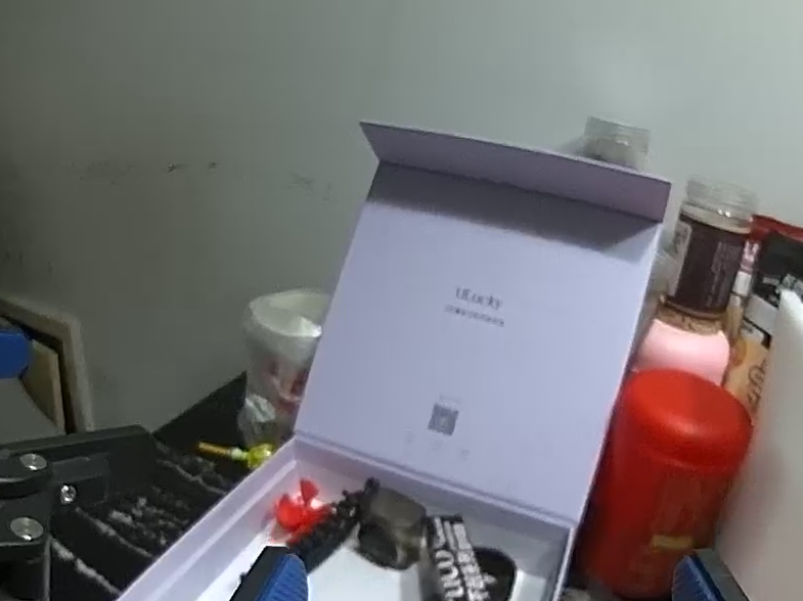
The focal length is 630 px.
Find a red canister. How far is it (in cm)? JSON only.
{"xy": [676, 443], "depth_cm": 38.9}
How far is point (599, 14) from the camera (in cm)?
50.2
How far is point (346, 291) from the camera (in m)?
0.47
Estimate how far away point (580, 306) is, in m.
0.44
